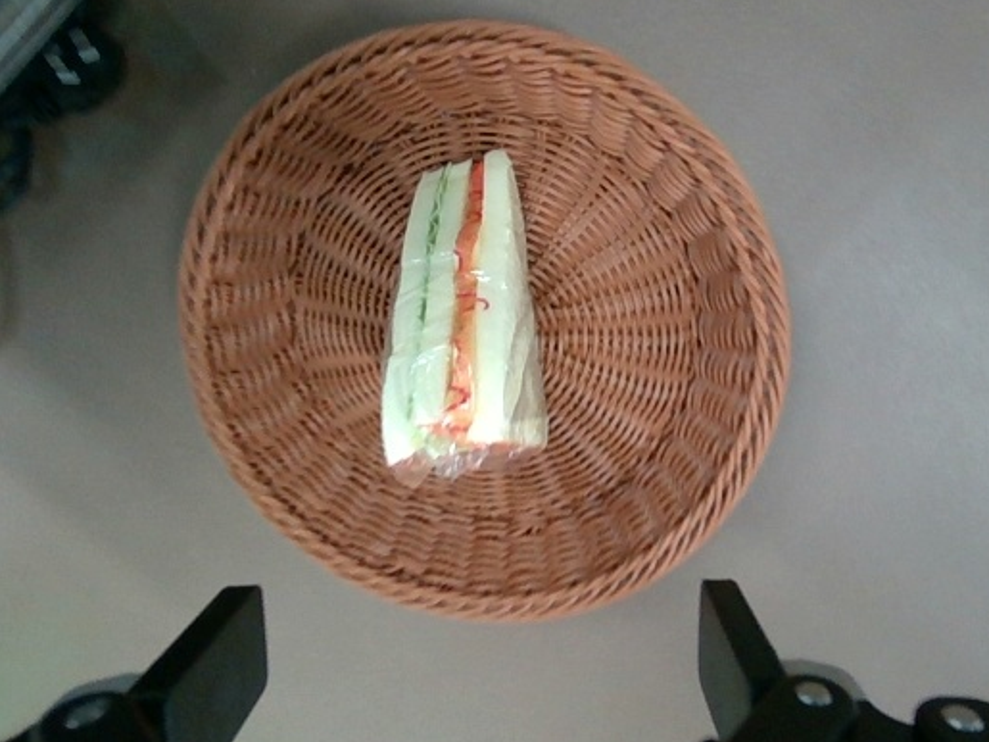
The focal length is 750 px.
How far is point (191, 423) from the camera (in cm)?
43.3
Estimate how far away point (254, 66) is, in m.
0.382
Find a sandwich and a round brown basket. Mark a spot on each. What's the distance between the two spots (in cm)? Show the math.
Sandwich: pixel (461, 320), depth ≈ 31.1 cm
Round brown basket: pixel (680, 198), depth ≈ 35.0 cm
Difference across the image ≈ 11.2 cm
Depth difference = 35.0 - 31.1 = 3.9 cm
Distance = √(difference across the image² + depth difference²) = √(11.2² + 3.9²) = 11.9 cm
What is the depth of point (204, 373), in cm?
36.3
